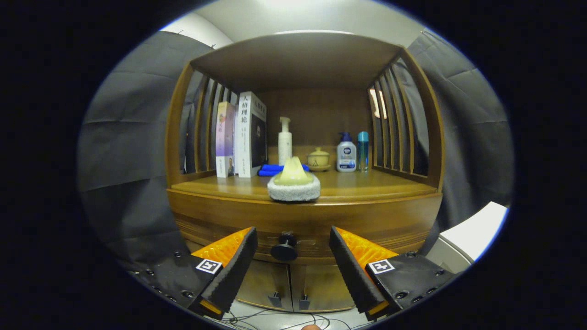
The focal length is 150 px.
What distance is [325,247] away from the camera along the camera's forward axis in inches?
7.78

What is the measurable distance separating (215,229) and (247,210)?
8.6 centimetres

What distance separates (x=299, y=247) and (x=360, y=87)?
622 millimetres

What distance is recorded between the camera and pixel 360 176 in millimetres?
363

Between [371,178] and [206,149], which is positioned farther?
[206,149]

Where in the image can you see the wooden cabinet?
[183, 137]

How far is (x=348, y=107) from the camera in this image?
509 millimetres

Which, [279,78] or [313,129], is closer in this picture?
[279,78]

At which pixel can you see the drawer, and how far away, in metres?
[302, 224], 0.197 metres

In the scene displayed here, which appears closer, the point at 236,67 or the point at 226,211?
the point at 226,211

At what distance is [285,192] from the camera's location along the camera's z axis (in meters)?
0.186

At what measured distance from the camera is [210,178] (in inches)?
13.45

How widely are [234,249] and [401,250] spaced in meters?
0.272

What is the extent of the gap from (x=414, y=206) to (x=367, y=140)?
312 millimetres

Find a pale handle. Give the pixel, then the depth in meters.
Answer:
(294, 182), 0.190 meters

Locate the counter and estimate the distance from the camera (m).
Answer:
(366, 185), 0.262 m

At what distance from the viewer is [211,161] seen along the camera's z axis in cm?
40.3

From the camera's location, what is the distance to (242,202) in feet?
0.669

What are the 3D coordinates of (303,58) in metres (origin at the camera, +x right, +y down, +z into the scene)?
(0.016, -0.357, 0.303)

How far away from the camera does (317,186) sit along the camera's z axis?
195mm

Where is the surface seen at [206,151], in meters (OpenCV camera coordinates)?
(-0.267, -0.064, 0.379)
